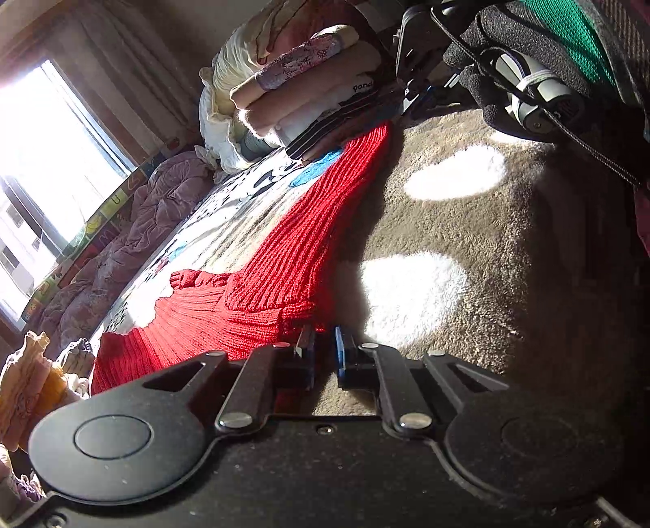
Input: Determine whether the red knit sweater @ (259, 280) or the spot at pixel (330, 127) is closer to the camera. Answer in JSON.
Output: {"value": "red knit sweater @ (259, 280)"}
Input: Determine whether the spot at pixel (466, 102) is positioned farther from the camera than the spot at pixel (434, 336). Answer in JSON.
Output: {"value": true}
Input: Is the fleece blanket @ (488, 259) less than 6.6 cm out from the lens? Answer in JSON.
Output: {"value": false}
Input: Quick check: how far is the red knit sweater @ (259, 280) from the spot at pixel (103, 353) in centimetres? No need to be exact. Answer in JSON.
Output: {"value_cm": 27}
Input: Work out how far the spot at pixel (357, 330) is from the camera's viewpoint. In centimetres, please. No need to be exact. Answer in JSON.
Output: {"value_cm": 15}
